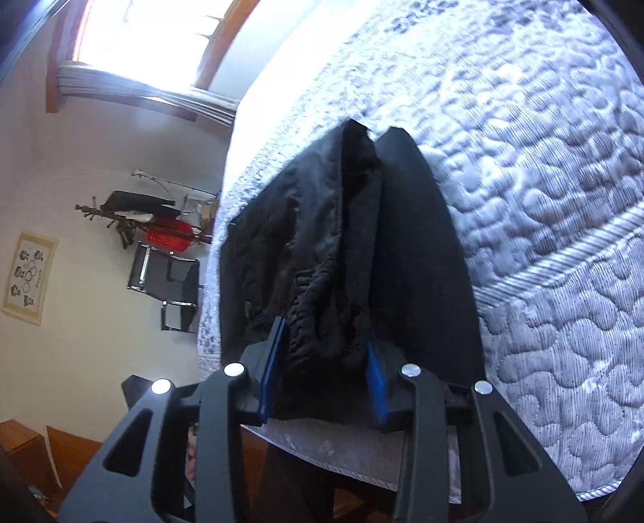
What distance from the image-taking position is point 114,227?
1.792 metres

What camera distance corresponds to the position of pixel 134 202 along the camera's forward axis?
1.703 metres

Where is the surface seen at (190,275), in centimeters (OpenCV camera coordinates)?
(-119.2, 9.5, 198.7)

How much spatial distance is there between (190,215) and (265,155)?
2.191 metres

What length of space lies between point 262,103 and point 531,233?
1142 mm

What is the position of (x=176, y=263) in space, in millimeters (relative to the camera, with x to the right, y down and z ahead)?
(-1336, -10, 1947)

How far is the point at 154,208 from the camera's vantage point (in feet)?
6.048

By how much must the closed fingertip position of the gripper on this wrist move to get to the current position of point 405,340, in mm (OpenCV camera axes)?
(50, 10, 13)

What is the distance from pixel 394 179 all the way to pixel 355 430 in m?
0.231

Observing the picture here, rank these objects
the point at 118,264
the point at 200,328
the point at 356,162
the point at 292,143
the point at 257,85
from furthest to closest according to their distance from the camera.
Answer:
the point at 118,264 → the point at 257,85 → the point at 200,328 → the point at 292,143 → the point at 356,162

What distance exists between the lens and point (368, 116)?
27.6 centimetres

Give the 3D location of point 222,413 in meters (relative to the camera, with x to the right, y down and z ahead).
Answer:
(-0.029, 0.043, 0.058)

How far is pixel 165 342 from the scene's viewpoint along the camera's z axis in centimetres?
193.7

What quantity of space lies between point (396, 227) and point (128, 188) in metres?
3.030

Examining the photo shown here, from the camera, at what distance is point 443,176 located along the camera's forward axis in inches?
7.01

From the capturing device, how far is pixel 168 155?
2126 millimetres

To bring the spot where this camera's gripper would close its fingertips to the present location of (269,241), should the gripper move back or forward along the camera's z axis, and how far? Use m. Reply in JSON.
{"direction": "forward", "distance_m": 0.065}

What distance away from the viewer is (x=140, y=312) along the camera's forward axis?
1.856m

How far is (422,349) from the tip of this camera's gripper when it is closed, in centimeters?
6.1

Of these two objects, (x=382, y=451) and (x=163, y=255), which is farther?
(x=163, y=255)

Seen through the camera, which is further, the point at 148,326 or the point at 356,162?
the point at 148,326

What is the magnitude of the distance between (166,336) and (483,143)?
2.574 meters

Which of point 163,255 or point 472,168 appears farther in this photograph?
point 163,255

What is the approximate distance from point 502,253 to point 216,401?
7.11 inches

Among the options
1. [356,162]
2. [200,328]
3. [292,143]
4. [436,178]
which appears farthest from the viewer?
[200,328]

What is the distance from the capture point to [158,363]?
1834 millimetres

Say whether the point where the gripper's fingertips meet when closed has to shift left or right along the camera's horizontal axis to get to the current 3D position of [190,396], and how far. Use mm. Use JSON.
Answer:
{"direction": "left", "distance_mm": 48}
